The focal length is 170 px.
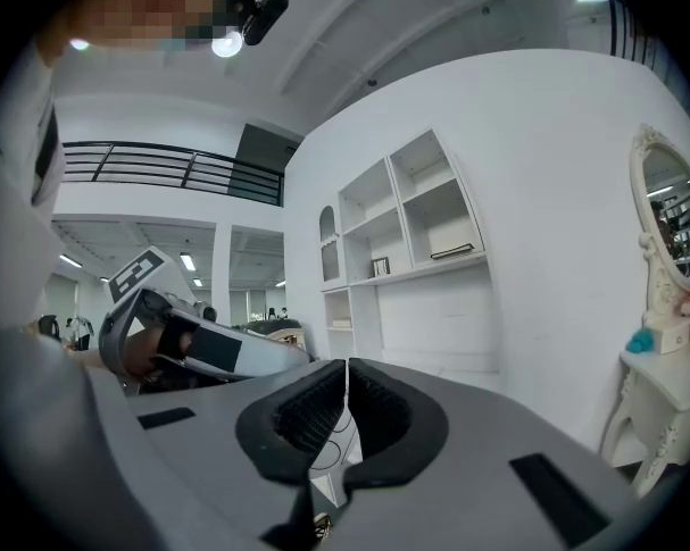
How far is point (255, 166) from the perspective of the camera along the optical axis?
2770 mm

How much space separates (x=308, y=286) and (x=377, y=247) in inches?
40.13

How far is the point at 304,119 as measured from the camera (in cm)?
282.4

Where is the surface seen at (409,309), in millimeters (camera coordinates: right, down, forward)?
(376, 200, 952)

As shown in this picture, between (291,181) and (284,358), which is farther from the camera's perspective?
(291,181)

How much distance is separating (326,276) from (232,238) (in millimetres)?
2348

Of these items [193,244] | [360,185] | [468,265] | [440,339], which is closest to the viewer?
[468,265]

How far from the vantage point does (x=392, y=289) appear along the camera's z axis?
104.7cm

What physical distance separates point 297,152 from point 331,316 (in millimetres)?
2823

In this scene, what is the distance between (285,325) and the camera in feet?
5.093

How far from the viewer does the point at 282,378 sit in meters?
0.077

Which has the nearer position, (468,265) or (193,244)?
(468,265)

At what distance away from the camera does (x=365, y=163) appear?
1268 millimetres

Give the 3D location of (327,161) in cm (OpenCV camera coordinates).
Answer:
(-20.0, -128.1, 172.6)

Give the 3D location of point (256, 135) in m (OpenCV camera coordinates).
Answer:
(-2.146, -3.328, 3.175)

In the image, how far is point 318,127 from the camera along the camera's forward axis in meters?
2.012

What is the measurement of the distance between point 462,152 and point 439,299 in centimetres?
80.7

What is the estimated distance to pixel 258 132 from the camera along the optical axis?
10.512 ft

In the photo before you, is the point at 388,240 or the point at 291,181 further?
the point at 291,181

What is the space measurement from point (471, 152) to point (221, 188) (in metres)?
3.383

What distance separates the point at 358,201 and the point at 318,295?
969 millimetres

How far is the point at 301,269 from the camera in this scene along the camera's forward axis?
2025 mm

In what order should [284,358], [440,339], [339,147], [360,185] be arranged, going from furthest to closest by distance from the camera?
[339,147]
[360,185]
[440,339]
[284,358]
